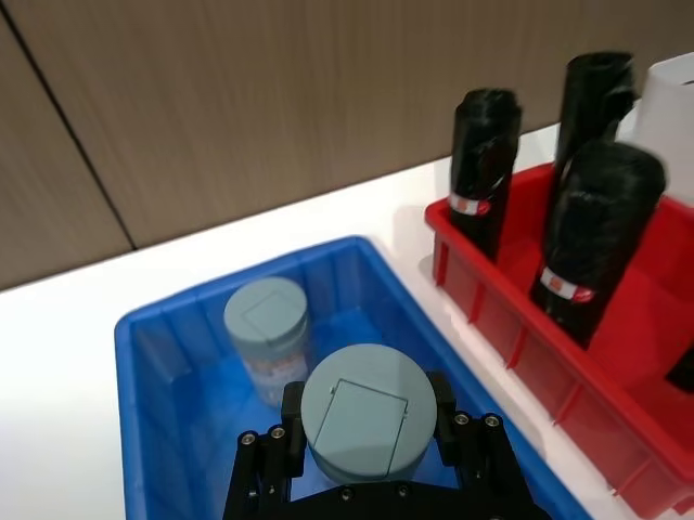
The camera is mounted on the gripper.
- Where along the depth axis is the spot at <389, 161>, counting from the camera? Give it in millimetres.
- It's 498 mm away.
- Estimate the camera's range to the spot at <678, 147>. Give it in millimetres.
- Its depth is about 385 mm.
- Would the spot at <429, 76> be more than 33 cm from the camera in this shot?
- yes
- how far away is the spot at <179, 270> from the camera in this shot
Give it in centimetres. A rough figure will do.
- Roughly 40 cm from the viewpoint.
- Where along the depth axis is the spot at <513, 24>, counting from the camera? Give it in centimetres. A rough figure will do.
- It's 46 cm away.
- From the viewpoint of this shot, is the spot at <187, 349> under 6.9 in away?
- no
